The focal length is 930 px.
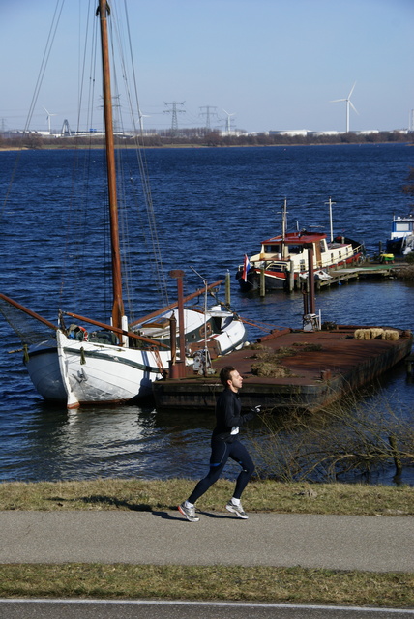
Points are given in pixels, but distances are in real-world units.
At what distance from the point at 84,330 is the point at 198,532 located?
61.6ft

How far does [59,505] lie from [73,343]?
15.7 meters

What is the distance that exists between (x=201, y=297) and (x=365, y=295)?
11067mm

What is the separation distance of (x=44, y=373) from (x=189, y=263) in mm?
36626

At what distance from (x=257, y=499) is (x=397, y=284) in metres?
44.9

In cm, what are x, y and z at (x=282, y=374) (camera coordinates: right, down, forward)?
(222, 191, 2727)

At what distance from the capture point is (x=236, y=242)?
77.5 meters

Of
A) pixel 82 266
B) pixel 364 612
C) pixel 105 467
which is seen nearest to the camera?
pixel 364 612

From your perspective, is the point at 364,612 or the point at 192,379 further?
the point at 192,379

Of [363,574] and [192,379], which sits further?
[192,379]

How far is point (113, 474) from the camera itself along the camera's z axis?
22.0 m

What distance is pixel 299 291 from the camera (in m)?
55.4

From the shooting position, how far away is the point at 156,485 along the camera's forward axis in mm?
15055

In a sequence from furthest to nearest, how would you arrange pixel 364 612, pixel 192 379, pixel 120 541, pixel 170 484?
pixel 192 379 > pixel 170 484 > pixel 120 541 > pixel 364 612

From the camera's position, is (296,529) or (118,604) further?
(296,529)

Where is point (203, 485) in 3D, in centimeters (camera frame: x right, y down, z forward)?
(-4, 232, 1229)

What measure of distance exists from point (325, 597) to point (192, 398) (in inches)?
716

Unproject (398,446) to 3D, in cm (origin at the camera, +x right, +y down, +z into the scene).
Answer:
(385, 276, 1878)

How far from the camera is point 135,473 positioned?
22047 mm

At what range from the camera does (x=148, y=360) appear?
2967 cm

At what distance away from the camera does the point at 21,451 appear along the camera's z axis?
24.7 meters

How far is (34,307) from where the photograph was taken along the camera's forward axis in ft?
159

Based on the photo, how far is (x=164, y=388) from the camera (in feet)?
91.7
